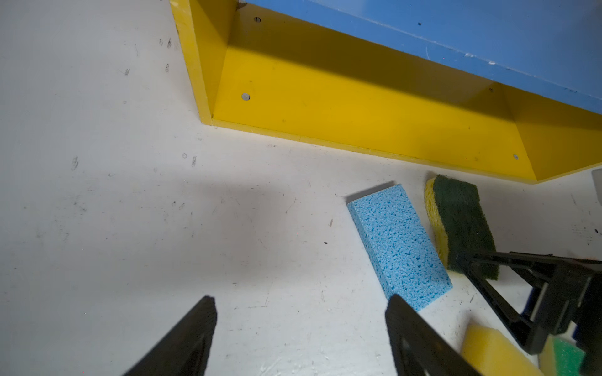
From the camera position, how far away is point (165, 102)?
0.764ft

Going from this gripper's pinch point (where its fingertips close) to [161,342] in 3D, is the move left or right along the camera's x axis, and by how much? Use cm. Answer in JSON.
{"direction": "left", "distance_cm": 4.5}

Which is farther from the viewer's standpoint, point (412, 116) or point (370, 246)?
point (412, 116)

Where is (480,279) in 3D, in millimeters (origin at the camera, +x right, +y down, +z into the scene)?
(162, 81, 190)

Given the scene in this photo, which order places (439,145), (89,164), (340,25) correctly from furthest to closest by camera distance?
1. (439,145)
2. (89,164)
3. (340,25)

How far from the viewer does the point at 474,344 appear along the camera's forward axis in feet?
0.717

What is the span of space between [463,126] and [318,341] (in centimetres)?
35.5

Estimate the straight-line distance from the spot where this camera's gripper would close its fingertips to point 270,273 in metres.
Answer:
0.115

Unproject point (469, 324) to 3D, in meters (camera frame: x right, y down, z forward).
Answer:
(0.191, 0.148, 0.237)

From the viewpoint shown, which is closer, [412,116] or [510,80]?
[510,80]

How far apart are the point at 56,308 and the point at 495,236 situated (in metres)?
0.470

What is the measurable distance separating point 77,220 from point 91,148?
0.210 ft

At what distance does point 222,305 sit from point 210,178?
0.113 meters

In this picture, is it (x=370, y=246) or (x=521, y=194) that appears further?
(x=521, y=194)

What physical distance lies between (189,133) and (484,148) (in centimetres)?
41.9

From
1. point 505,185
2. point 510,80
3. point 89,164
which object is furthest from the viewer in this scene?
point 505,185

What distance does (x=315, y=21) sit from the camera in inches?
5.27

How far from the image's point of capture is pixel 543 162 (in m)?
0.331

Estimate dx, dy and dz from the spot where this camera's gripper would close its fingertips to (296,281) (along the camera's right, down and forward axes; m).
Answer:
(-0.003, 0.039, 0.111)

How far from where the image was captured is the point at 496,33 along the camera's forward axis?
0.172 m

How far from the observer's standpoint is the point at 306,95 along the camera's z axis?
272mm

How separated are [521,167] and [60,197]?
1.907 ft

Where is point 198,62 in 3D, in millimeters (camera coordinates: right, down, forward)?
(-78, -89, 164)

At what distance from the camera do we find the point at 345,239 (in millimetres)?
233

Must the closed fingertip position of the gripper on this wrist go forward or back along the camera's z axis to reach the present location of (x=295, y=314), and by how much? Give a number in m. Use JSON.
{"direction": "forward", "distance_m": 0.102}

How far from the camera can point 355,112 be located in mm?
285

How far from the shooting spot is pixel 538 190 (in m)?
0.347
